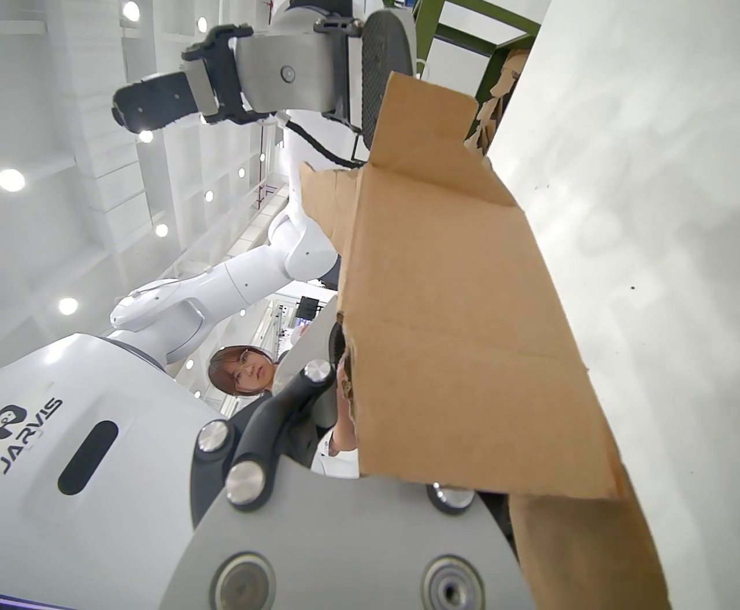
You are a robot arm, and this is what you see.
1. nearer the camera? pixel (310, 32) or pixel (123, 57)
Pixel (310, 32) is closest.
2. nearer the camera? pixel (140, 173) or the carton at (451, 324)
The carton at (451, 324) is closest.
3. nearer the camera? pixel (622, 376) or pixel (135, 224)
Pixel (622, 376) is closest.
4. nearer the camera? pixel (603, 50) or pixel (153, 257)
Pixel (603, 50) is closest.
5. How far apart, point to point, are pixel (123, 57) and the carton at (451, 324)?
About 17.9 ft.
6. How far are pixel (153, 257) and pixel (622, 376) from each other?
Best guess: 18.3 ft.
